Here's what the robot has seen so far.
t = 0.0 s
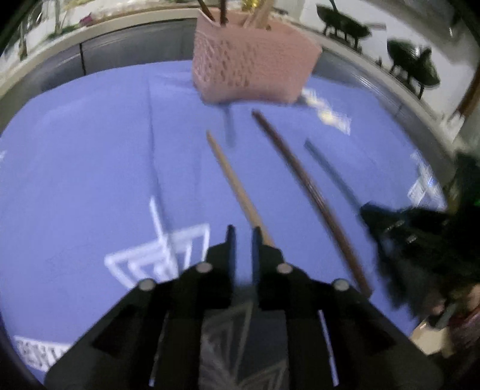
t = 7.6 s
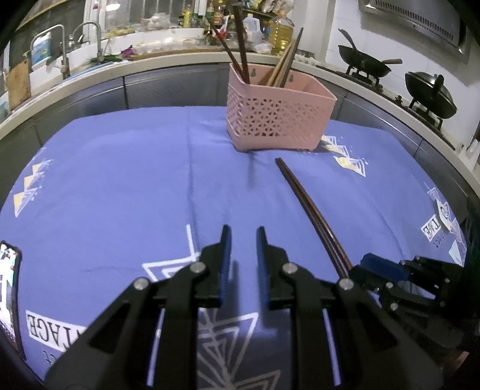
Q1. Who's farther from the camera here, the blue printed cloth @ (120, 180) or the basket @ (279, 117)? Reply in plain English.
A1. I think the basket.

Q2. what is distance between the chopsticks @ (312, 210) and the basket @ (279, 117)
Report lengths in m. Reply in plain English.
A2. Just about 0.135 metres.

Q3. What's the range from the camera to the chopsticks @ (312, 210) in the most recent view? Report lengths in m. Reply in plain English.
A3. 0.205 metres from the camera.

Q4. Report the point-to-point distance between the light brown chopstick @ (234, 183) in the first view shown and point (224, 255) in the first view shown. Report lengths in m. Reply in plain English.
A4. That's roughly 0.074 metres.

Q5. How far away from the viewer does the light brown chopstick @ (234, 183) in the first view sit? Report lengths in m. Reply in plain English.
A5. I'd say 0.156 metres.

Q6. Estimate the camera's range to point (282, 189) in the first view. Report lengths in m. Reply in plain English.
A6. The camera is 0.165 metres from point (282, 189) in the first view.

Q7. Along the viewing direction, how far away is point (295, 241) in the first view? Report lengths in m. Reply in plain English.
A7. About 0.142 metres.

